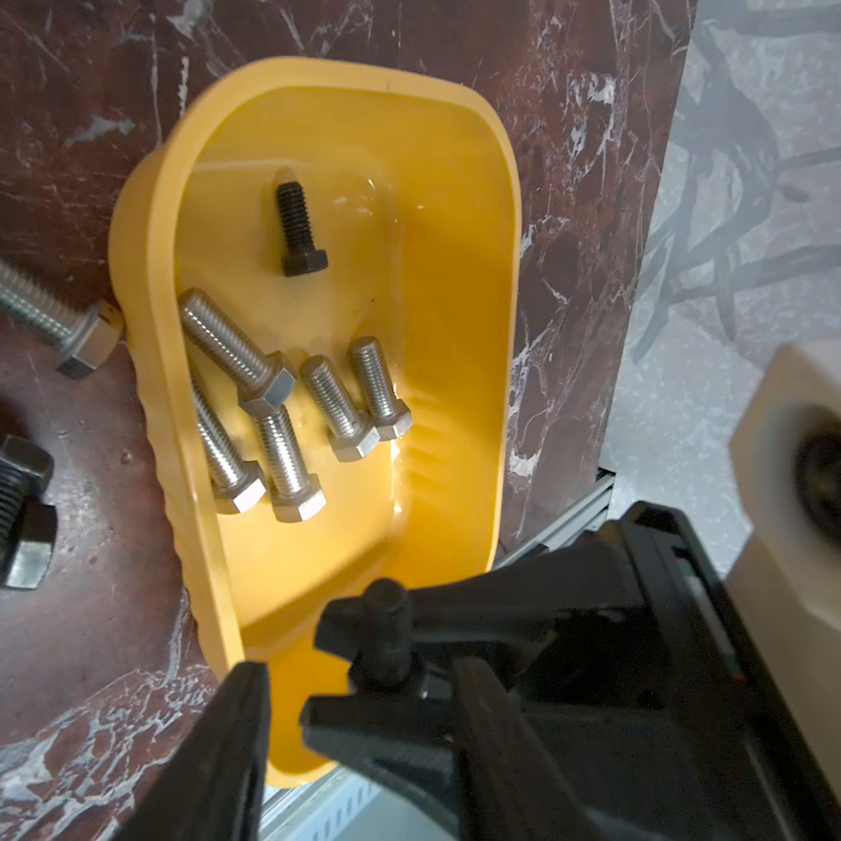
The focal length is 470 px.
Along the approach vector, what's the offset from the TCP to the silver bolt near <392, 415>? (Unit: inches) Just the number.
6.2
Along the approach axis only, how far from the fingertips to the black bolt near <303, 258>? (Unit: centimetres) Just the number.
13.2
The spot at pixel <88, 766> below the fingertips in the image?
yes
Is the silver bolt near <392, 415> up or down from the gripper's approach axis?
down
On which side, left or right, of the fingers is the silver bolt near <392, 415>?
right
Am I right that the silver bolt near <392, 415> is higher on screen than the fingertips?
yes
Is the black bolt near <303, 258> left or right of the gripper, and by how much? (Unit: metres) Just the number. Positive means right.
-0.022
